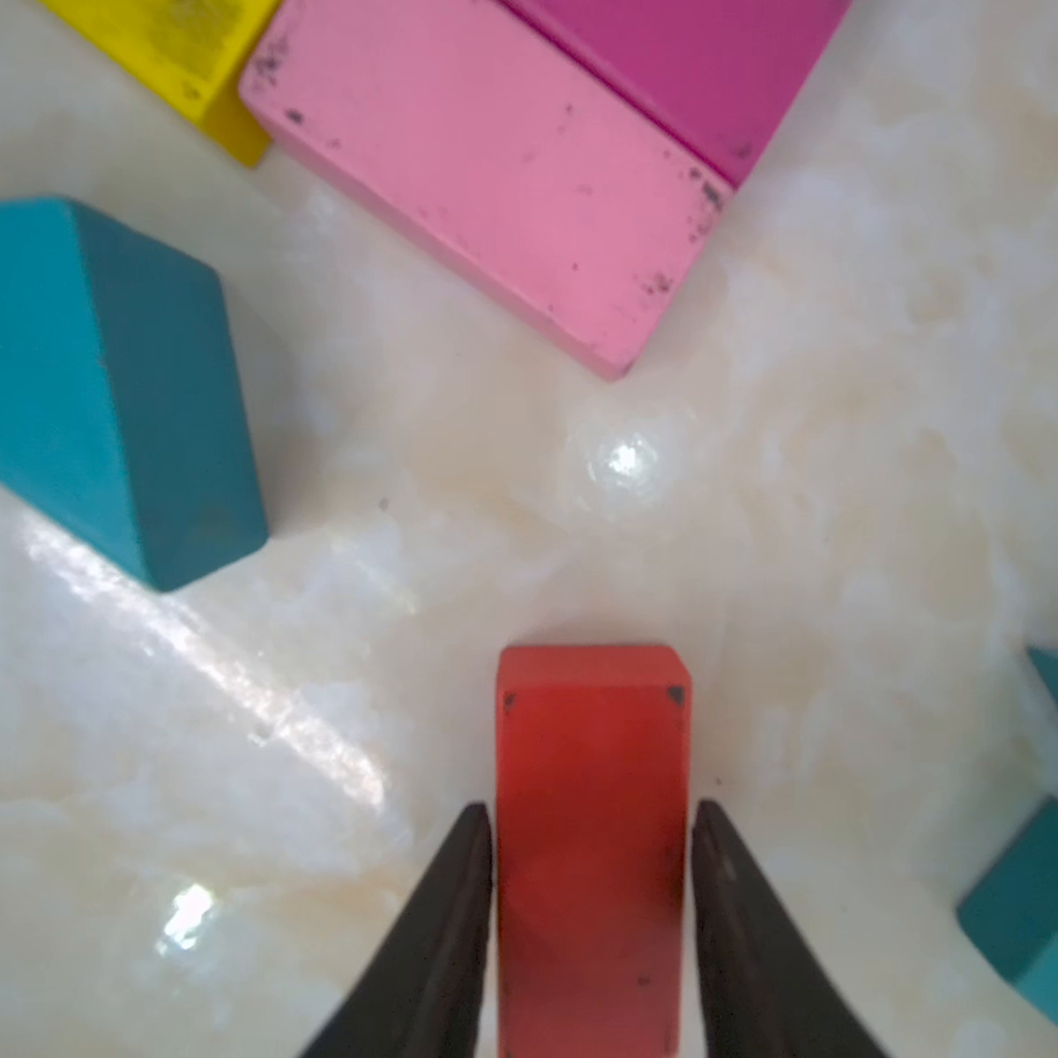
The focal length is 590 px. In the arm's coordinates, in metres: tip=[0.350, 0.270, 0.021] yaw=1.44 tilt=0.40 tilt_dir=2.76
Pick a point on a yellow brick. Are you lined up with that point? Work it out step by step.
Yellow brick: at (182, 46)
Spot straight below the gripper: (593, 845)
Gap right in the image ~ -0.053 m
Gap up in the image ~ 0.106 m
Image right, in the arm's axes = (cos(yaw), sin(yaw)) = (cos(1.44), sin(1.44)) = (0.130, 0.991)
Image up, in the arm's axes = (-sin(yaw), cos(yaw)) = (-0.991, 0.130)
Move = gap right * image right + gap up * image up = -0.053 * (0.130, 0.991) + 0.106 * (-0.991, 0.130) = (-0.112, -0.039) m
New position = tip + move = (0.350, 0.270) + (-0.112, -0.039) = (0.238, 0.231) m
Length of the move = sqrt((-0.112)**2 + (-0.039)**2) = 0.119 m
Lined up (within 0.02 m)? 0.119 >= 0.02, so no
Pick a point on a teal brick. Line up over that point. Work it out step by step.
Teal brick: at (30, 324)
Spot straight below the gripper: (593, 845)
Gap right in the image ~ -0.063 m
Gap up in the image ~ 0.070 m
Image right, in the arm's axes = (cos(yaw), sin(yaw)) = (cos(1.44), sin(1.44)) = (0.130, 0.991)
Image up, in the arm's axes = (-sin(yaw), cos(yaw)) = (-0.991, 0.130)
Move = gap right * image right + gap up * image up = -0.063 * (0.130, 0.991) + 0.070 * (-0.991, 0.130) = (-0.078, -0.053) m
New position = tip + move = (0.350, 0.270) + (-0.078, -0.053) = (0.272, 0.217) m
Length of the move = sqrt((-0.078)**2 + (-0.053)**2) = 0.094 m
Lined up before moving (within 0.02 m)? 0.094 >= 0.02, so no
